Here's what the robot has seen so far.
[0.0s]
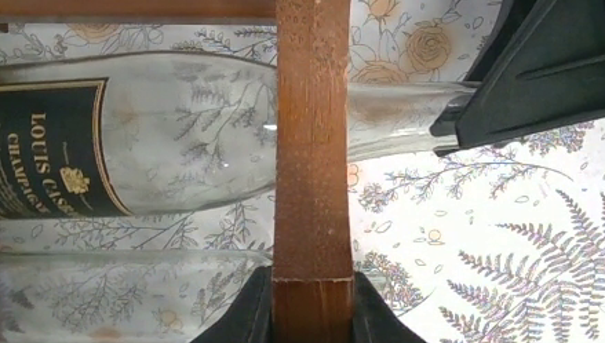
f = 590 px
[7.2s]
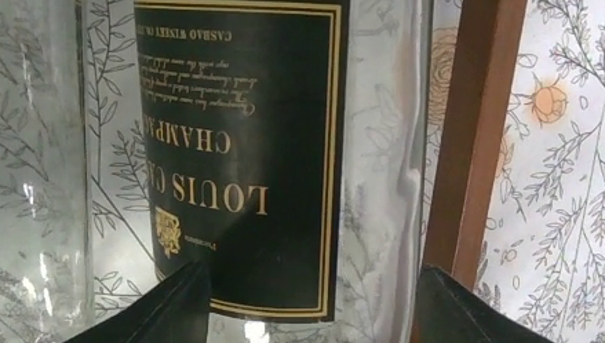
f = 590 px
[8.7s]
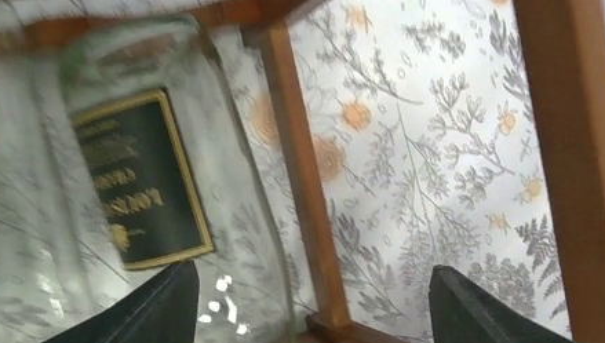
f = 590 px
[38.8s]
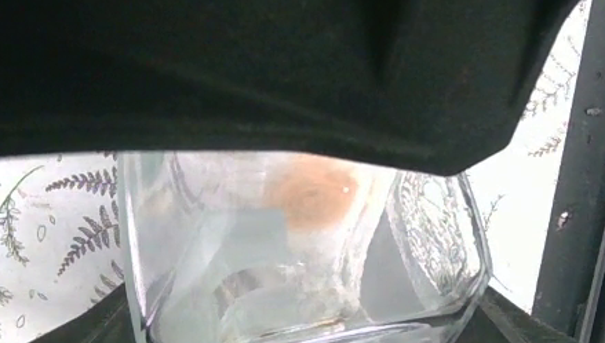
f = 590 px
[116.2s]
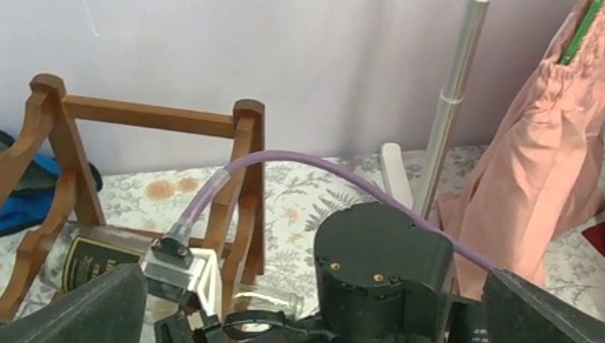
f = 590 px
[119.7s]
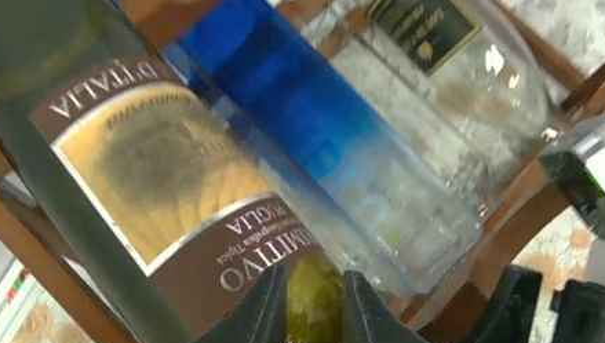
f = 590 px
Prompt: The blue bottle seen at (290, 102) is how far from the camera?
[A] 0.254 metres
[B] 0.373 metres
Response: B

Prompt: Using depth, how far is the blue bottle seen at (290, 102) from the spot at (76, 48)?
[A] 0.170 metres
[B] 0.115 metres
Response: A

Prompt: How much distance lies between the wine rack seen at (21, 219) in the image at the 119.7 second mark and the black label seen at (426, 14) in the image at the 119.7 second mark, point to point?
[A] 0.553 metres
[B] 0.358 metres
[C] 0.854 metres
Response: B

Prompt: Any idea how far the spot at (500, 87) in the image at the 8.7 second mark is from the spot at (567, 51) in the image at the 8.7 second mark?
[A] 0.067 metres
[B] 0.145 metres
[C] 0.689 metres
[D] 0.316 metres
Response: D

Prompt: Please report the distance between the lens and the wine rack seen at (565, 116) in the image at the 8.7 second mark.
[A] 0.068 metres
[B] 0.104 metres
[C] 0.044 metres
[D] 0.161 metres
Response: D

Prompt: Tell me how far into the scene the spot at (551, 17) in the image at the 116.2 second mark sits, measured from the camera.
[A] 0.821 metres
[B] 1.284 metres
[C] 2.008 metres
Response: A

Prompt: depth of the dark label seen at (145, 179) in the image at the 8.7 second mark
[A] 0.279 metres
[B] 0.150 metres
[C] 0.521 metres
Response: A

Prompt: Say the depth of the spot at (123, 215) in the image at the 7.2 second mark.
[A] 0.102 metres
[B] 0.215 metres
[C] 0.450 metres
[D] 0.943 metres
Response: B

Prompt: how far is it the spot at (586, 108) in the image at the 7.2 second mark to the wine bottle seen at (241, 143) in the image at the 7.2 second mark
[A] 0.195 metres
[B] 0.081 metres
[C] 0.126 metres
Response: A

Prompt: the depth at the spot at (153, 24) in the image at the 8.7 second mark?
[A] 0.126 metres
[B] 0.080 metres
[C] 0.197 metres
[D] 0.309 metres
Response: D

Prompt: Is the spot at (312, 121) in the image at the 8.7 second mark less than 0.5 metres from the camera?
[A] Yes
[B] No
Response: A

